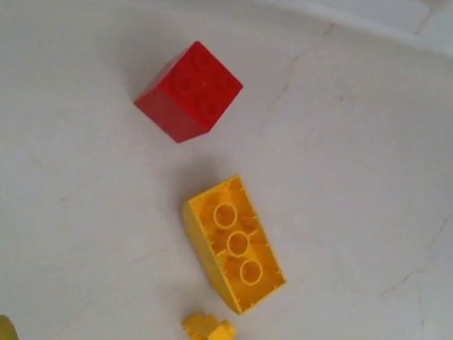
How far should the jaws open to grab the yellow brick @ (222, 223)?
~3.6cm
Whats the length of the yellow brick @ (222, 223)
~6.2cm
